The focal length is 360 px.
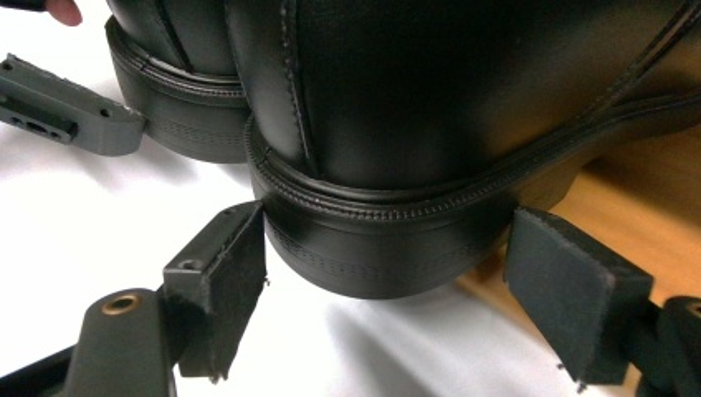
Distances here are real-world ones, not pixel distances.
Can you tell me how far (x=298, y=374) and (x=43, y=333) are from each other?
0.11m

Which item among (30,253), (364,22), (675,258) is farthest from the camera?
(30,253)

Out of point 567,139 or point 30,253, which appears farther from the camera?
point 30,253

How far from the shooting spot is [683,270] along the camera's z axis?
13.1cm

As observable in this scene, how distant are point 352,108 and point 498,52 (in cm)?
2.9

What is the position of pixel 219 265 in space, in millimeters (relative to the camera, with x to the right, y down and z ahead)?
(-24, 13, 67)

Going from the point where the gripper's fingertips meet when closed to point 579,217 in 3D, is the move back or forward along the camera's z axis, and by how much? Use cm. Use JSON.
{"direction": "forward", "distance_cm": 3.4}

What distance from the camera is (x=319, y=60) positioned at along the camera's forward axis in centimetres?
6.9

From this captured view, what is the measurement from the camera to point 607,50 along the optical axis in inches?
3.06

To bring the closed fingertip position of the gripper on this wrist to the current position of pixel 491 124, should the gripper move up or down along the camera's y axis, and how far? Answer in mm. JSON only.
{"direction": "up", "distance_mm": 21}

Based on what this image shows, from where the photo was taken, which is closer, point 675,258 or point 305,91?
point 305,91

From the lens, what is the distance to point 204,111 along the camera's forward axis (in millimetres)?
136

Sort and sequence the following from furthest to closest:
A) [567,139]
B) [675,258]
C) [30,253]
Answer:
[30,253] → [675,258] → [567,139]

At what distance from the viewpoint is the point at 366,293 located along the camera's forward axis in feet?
0.30

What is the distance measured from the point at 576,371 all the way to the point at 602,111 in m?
0.06

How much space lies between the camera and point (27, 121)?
4.53 inches

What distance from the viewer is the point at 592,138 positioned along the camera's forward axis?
0.278ft

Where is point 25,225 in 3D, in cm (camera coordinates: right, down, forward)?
(-16.1, 1.4, 17.7)

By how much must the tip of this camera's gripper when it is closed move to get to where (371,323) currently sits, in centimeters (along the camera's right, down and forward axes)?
(-0.1, 4.1, 2.3)

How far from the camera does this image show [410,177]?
0.07 m

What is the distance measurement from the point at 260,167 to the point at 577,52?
73mm

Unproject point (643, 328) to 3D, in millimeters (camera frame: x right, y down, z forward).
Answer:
(51, 23, 62)

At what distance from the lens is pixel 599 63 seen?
0.08 meters

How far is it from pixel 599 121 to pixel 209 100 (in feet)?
0.40

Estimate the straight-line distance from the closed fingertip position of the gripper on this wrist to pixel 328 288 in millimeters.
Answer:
29

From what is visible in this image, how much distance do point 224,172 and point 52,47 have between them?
0.21 m

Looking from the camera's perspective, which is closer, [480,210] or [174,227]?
[480,210]
